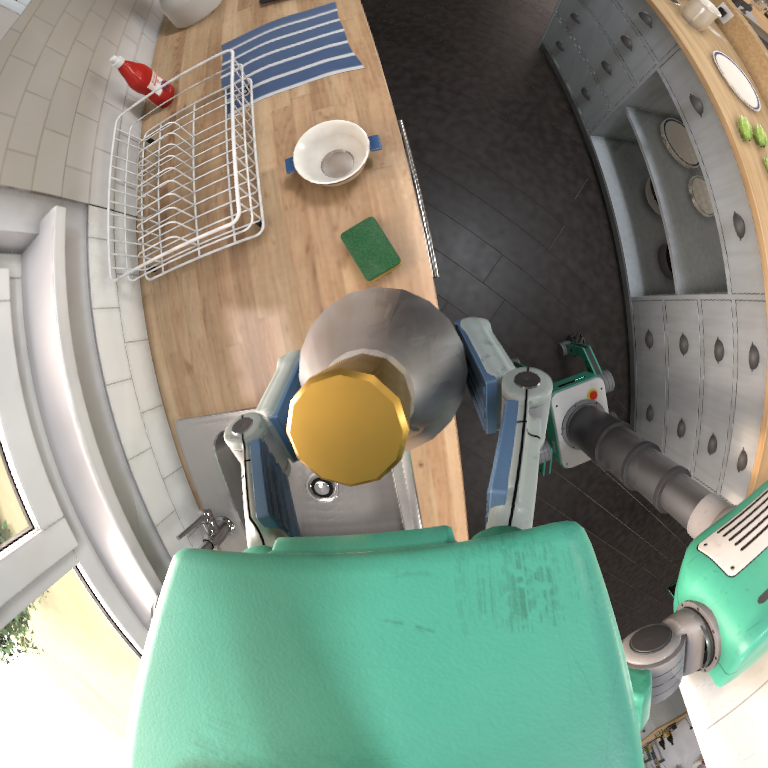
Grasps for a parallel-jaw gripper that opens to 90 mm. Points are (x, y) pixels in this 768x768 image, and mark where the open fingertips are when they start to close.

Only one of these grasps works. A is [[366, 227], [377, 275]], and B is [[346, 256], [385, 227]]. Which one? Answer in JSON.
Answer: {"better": "B", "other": "too_narrow"}

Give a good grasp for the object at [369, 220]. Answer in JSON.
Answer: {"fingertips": [[350, 264], [393, 237]]}

